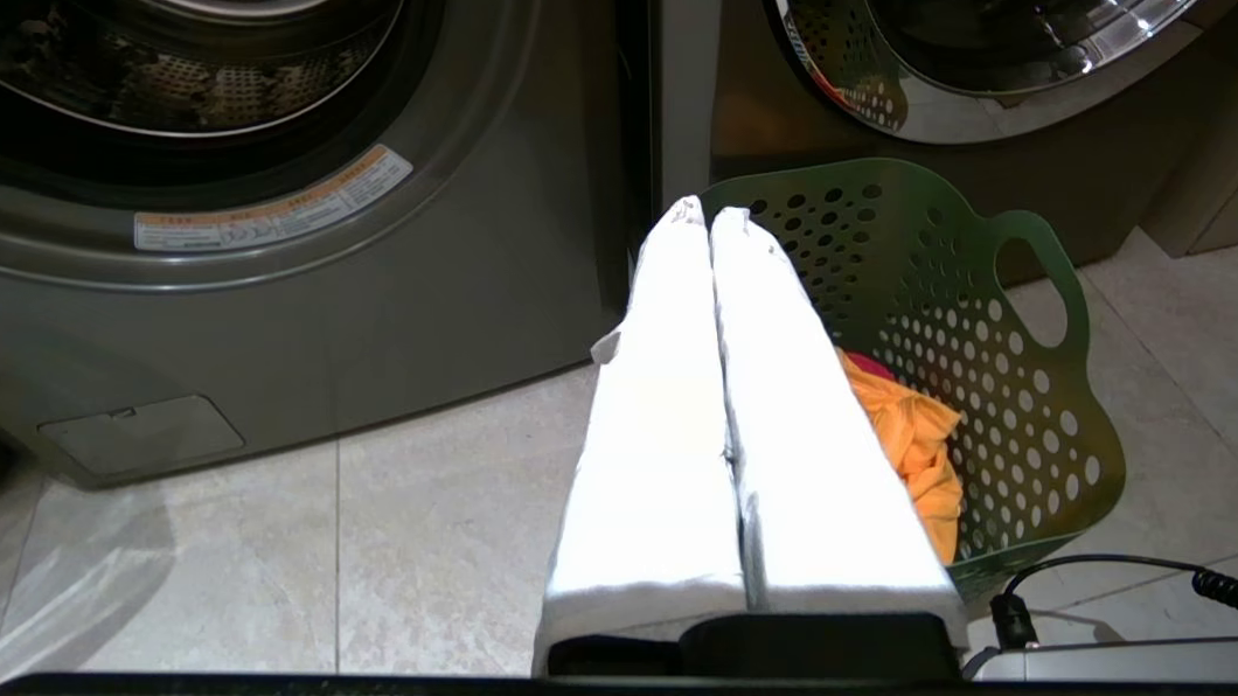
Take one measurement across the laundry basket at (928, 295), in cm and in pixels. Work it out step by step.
Actual span ≈ 38.7 cm
Opposite edges: (839, 162), (1085, 529)
Span in the image = √((1085 - 839)² + (529 - 162)²) = 442 px
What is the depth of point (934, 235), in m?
0.75
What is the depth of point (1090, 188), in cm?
91.2
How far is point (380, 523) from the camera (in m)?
0.85
